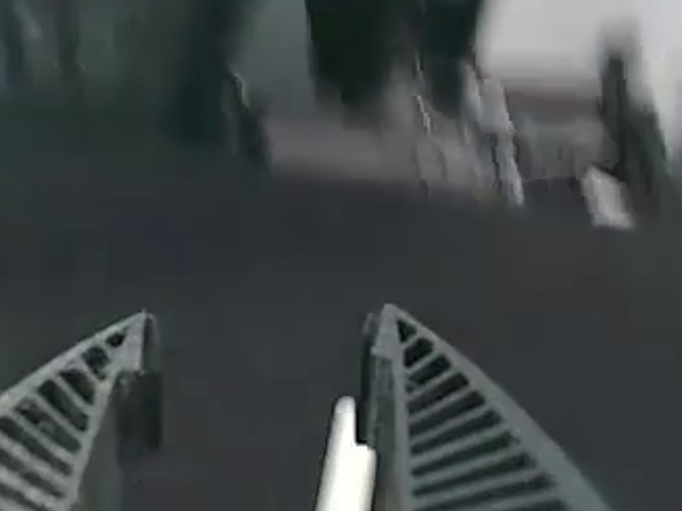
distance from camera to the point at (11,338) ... 40.4 centimetres
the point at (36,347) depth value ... 40.3 centimetres
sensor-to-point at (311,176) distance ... 48.5 centimetres
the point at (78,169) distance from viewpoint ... 47.9 centimetres
